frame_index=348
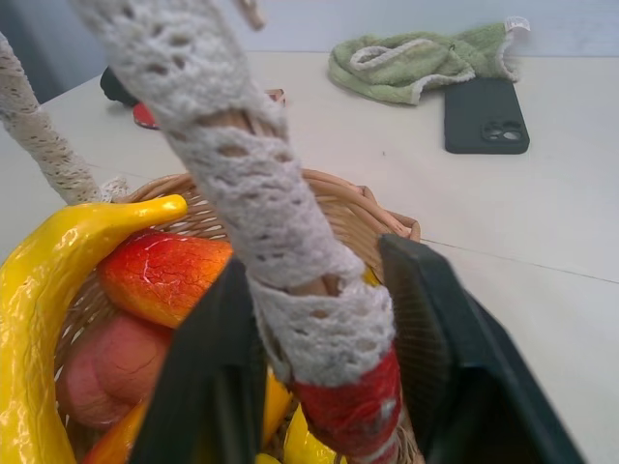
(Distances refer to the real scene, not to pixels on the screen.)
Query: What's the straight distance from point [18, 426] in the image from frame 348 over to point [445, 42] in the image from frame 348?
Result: The vector from point [18, 426] in the image from frame 348 to point [445, 42] in the image from frame 348 has a length of 51.6 centimetres.
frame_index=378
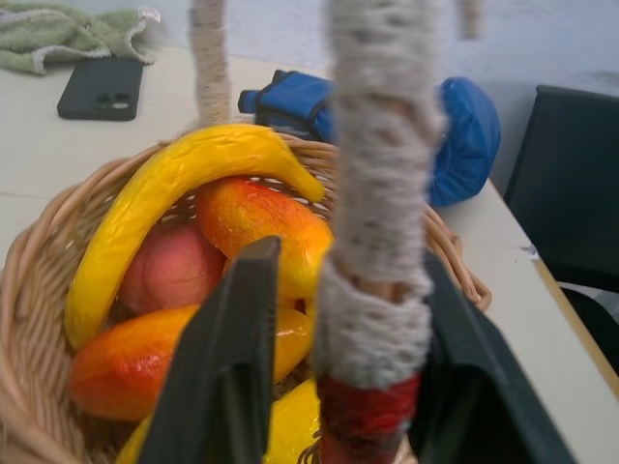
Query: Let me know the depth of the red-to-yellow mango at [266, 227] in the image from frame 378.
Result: The distance between the lens and the red-to-yellow mango at [266, 227] in the image from frame 378 is 17.6 centimetres.
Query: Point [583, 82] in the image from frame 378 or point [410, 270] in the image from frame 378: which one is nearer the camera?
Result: Out of point [583, 82] in the image from frame 378 and point [410, 270] in the image from frame 378, closest to the camera is point [410, 270] in the image from frame 378.
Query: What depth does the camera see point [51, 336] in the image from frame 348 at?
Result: The distance between the lens and point [51, 336] in the image from frame 348 is 16.7 centimetres.
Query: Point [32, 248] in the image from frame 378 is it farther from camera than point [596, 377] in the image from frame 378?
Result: No
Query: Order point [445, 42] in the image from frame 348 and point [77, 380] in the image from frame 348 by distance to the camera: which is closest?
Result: Comparing point [445, 42] in the image from frame 348 with point [77, 380] in the image from frame 348, the nearer to the camera is point [77, 380] in the image from frame 348.
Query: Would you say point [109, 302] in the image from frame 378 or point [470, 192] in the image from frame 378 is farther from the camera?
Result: Ranking point [109, 302] in the image from frame 378 and point [470, 192] in the image from frame 378 by depth, the farther comes out as point [470, 192] in the image from frame 378.
